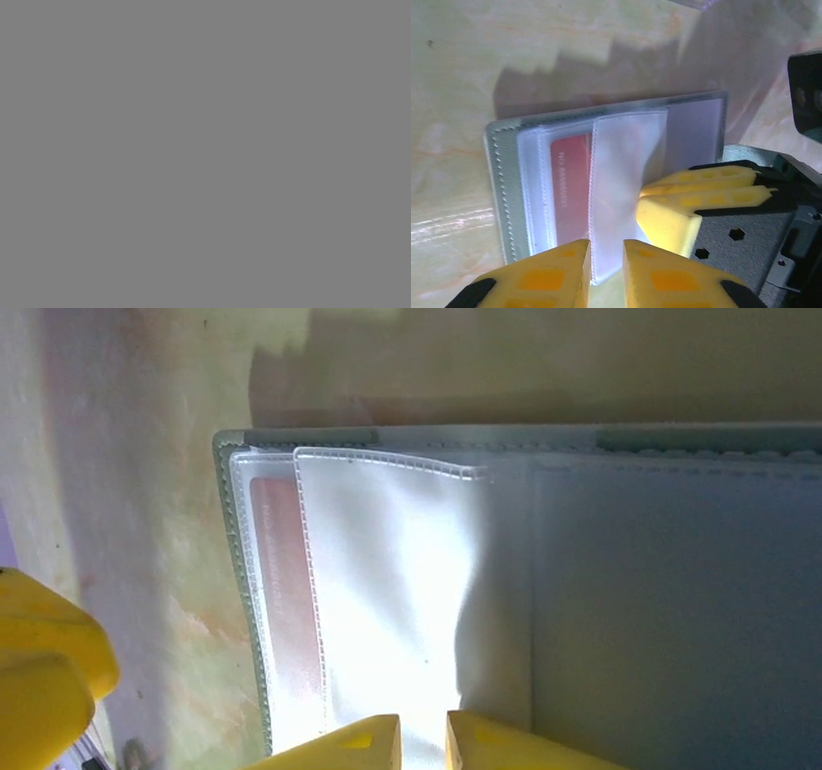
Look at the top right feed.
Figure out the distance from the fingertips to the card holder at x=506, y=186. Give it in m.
0.047m
